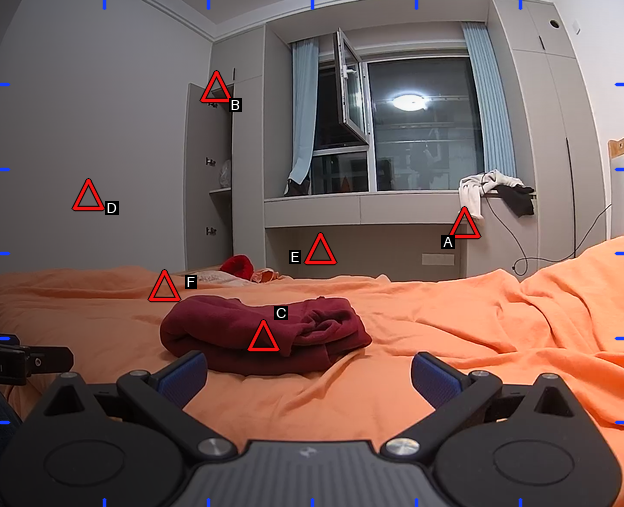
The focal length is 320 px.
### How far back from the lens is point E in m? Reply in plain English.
The camera is separated from point E by 2.52 m.

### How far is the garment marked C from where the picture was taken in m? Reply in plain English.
The scene depth at the garment marked C is 0.31 m.

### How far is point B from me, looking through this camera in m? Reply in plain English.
Point B is at a depth of 2.25 m.

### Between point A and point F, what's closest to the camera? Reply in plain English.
Looking at point A and point F, what sits nearer the lens is point F.

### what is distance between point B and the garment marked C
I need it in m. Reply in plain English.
A straight line from point B to the garment marked C would be 2.52 m long.

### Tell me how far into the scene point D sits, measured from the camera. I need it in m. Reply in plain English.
The camera is separated from point D by 1.45 m.

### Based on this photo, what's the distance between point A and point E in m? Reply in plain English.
Point A and point E are 1.17 m apart.

